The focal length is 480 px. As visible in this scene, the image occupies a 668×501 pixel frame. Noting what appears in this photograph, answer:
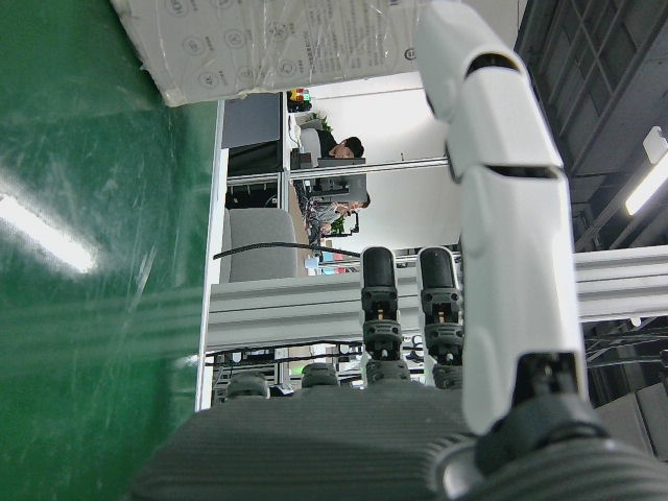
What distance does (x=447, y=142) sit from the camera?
0.317 feet

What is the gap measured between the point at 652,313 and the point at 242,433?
466 millimetres

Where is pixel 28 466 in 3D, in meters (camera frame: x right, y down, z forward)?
(-0.087, 0.060, 0.136)

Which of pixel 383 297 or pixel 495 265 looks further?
pixel 383 297

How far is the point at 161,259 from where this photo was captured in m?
0.25

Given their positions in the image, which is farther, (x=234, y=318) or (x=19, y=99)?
(x=234, y=318)

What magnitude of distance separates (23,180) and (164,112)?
141 millimetres

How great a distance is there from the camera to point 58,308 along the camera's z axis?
0.16 m

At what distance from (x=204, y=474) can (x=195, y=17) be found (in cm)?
21.1

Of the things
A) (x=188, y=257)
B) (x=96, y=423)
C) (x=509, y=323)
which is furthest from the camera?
(x=188, y=257)

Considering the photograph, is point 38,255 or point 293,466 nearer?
point 293,466

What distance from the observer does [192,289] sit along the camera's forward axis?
0.30m

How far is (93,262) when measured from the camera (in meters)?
0.18

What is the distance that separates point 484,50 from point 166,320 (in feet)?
0.69

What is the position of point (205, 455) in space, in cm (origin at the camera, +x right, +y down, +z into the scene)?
(-2.4, 3.7, 8.8)

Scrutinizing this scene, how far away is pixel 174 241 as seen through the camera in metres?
0.27

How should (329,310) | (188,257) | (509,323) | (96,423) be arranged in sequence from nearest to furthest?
(509,323) → (96,423) → (188,257) → (329,310)

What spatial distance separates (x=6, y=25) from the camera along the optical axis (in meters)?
0.14

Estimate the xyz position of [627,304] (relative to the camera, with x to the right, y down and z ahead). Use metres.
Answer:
(0.267, 0.046, 0.441)

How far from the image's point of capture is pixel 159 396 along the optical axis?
23.6cm

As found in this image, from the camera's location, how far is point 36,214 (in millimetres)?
149

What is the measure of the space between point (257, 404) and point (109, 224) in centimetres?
12.7

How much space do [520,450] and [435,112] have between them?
6.6 centimetres
